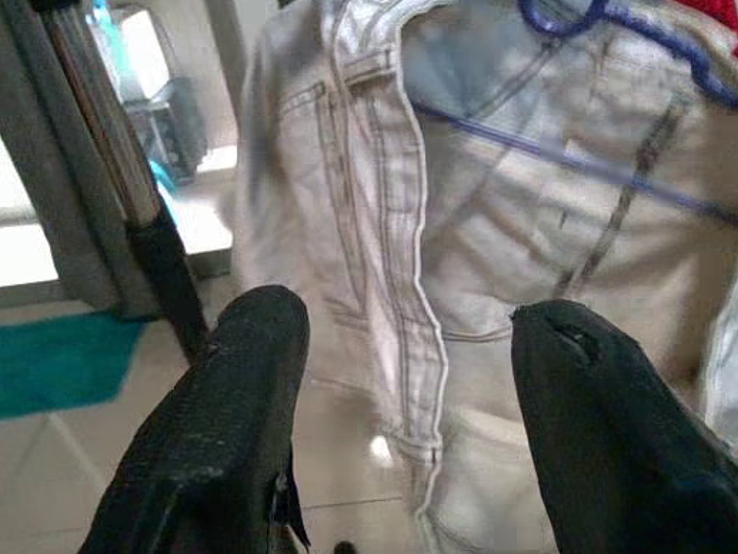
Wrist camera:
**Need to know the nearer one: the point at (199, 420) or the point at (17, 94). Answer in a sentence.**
Out of the point at (199, 420) and the point at (17, 94), closest to the camera is the point at (199, 420).

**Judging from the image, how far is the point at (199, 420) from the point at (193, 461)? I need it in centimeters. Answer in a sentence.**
The distance separating the point at (199, 420) and the point at (193, 461) is roughly 0.6 cm.

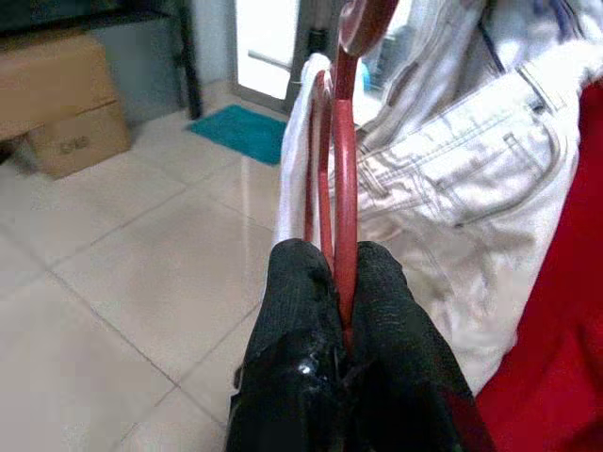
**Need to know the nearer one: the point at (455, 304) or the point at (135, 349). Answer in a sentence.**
Out of the point at (455, 304) and the point at (135, 349), closest to the camera is the point at (455, 304).

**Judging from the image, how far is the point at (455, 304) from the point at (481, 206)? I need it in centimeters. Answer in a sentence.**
The distance separating the point at (455, 304) and the point at (481, 206) is roughly 12.9 cm.

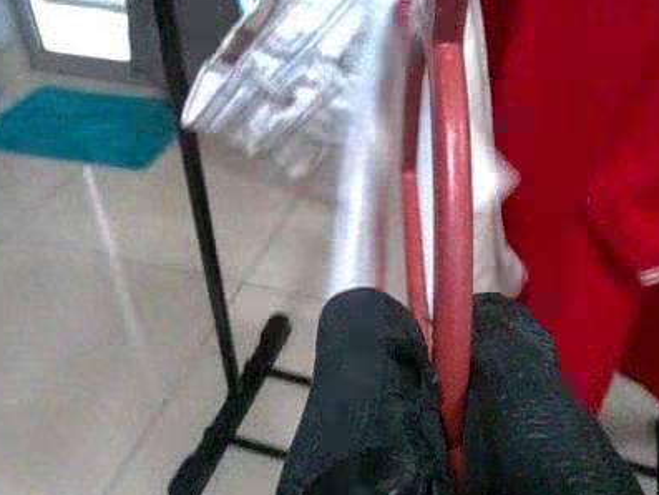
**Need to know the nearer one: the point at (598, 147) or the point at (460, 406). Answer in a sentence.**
Out of the point at (598, 147) and the point at (460, 406), closest to the camera is the point at (460, 406).

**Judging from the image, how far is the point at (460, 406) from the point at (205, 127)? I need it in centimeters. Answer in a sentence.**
The distance separating the point at (460, 406) and the point at (205, 127) is roughly 47.0 cm.

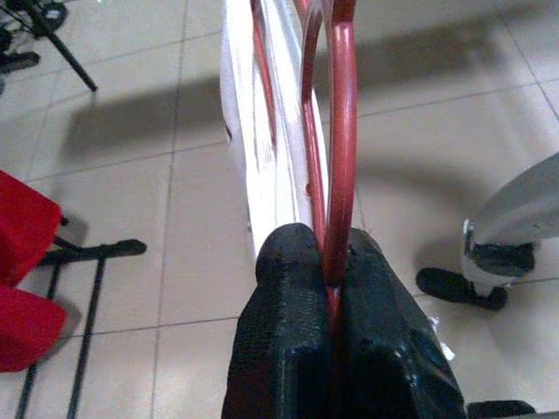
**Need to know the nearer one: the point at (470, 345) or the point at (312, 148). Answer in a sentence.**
Out of the point at (470, 345) and the point at (312, 148), closest to the camera is the point at (312, 148).

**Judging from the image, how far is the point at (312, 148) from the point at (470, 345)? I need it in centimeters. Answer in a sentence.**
The distance separating the point at (312, 148) and the point at (470, 345) is roughly 81.8 cm.

